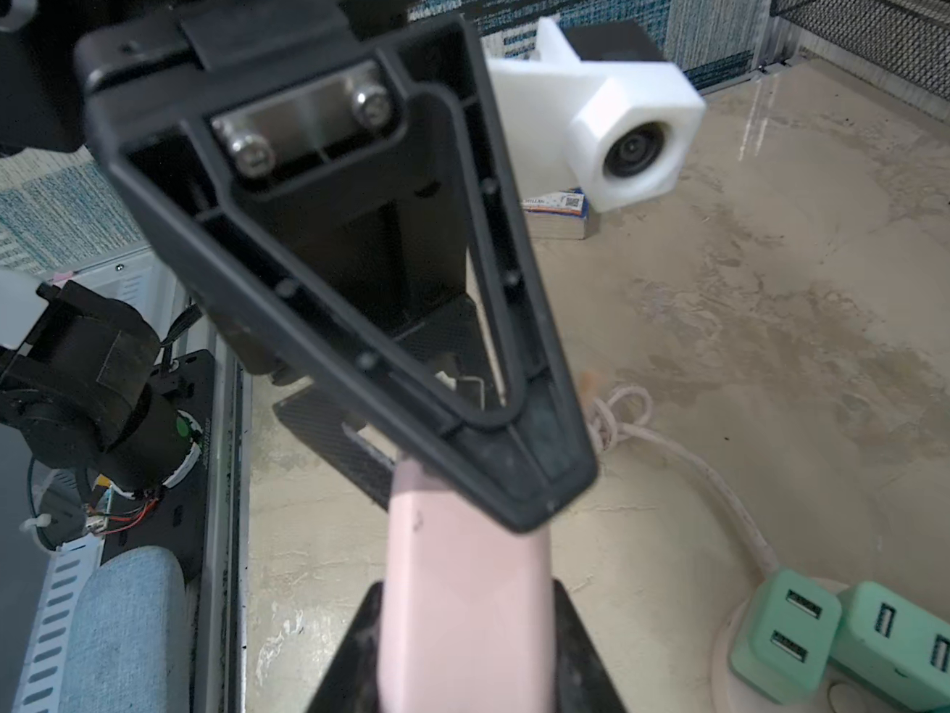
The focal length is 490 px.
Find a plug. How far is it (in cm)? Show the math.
Pixel: (782, 647)
Edge pixels: (764, 693), (810, 579)
Size in pixels = sqrt((810 - 764)**2 + (693 - 579)**2) = 123 px
Physical size ~ 4.9 cm
Distance from the camera = focal length * physical size / size in pixels = 490 * 4.9 / 123 = 19.5 cm
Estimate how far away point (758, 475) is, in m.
0.312
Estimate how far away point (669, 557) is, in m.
0.292
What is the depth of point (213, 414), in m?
0.418
